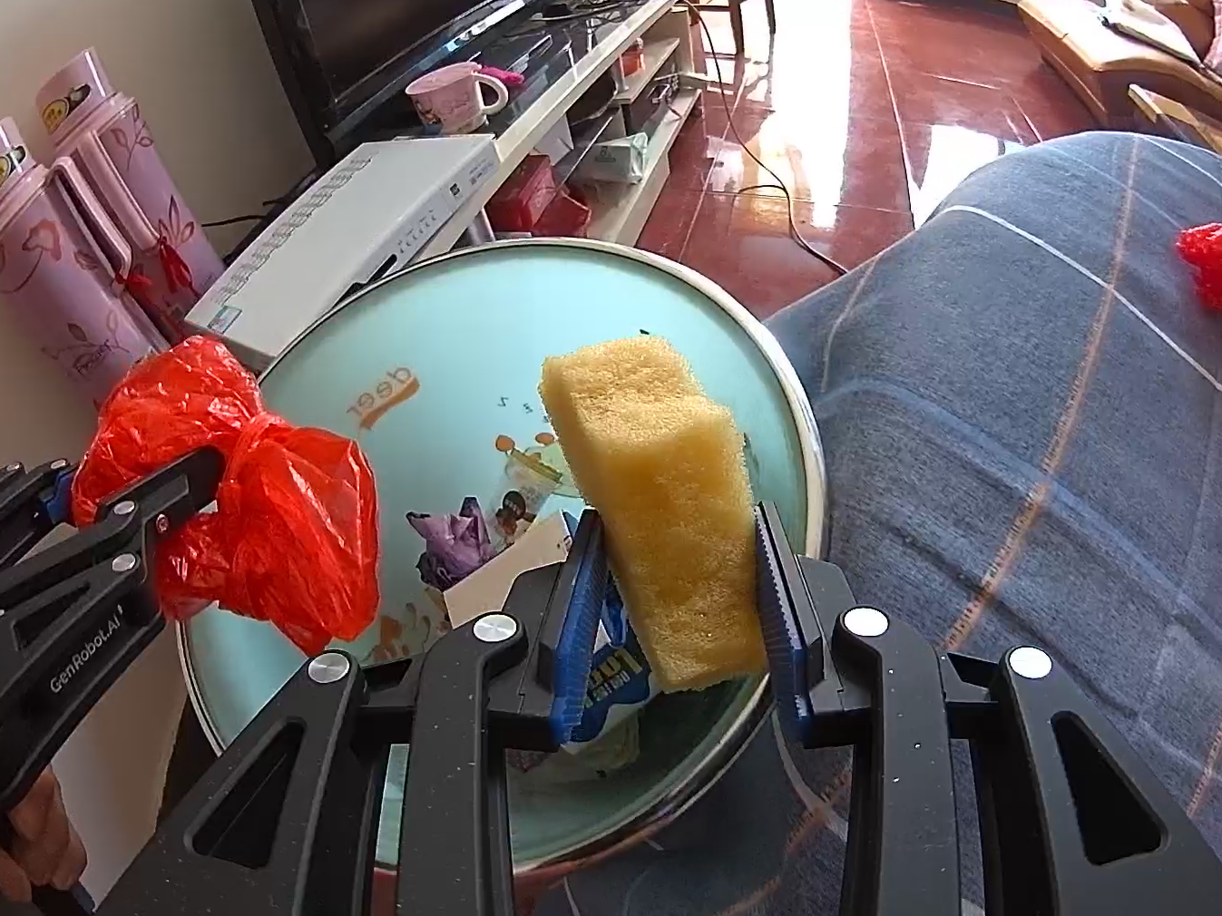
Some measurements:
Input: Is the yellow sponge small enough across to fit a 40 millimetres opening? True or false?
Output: True
